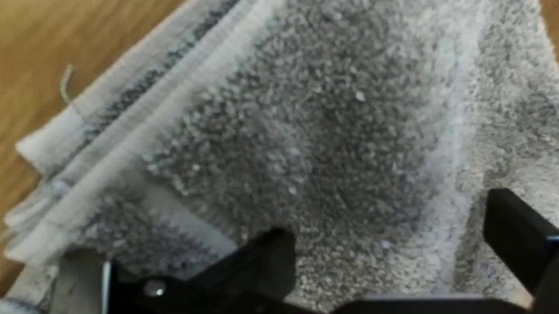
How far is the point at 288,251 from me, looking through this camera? Approx. 13.2 centimetres.
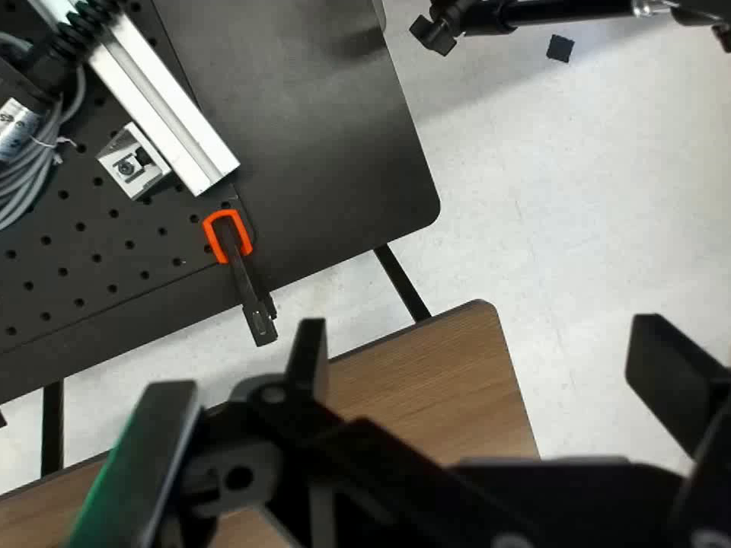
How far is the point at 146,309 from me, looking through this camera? Approx. 43.2 centimetres.
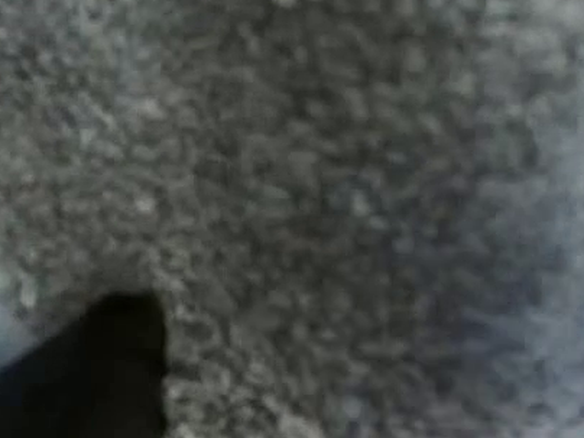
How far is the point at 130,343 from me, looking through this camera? Approx. 13.0 centimetres.
